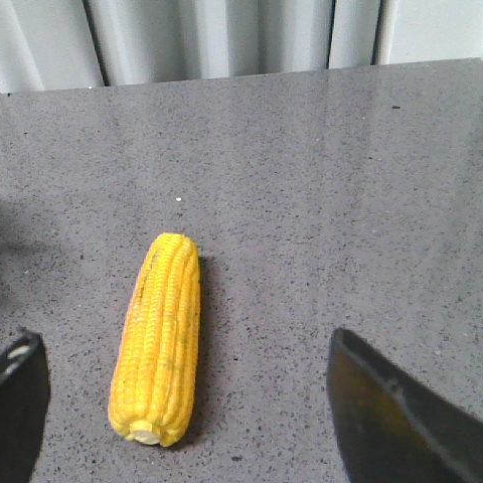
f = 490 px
tool tip to the corn, distance please
In centimetres, please. Roughly is fine. Leave out the unit.
Answer:
17
